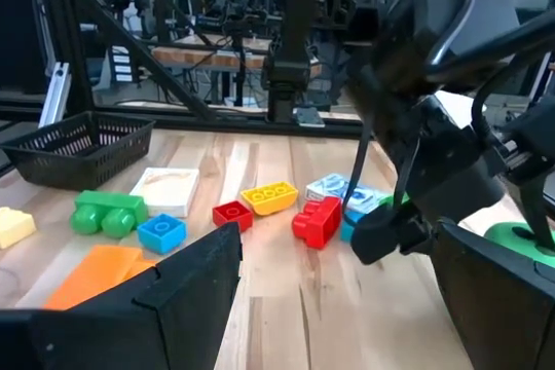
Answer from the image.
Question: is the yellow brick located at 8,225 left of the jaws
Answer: yes

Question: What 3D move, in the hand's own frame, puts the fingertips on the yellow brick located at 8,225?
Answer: left by 29.3 cm, down by 9.2 cm, forward by 17.8 cm

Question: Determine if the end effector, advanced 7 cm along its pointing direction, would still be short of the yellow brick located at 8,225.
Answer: yes

